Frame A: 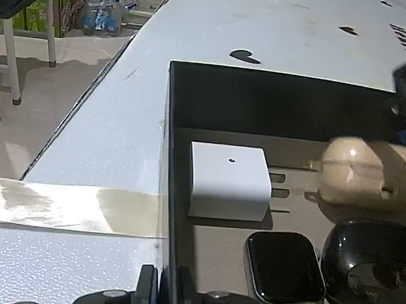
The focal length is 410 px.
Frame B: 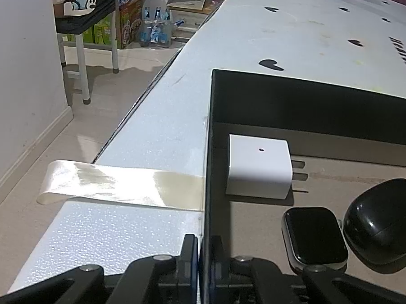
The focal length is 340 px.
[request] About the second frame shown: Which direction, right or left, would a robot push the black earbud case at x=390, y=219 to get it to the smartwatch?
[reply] left
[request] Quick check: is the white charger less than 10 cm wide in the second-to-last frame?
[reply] Yes.
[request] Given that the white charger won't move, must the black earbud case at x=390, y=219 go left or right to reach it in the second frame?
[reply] left
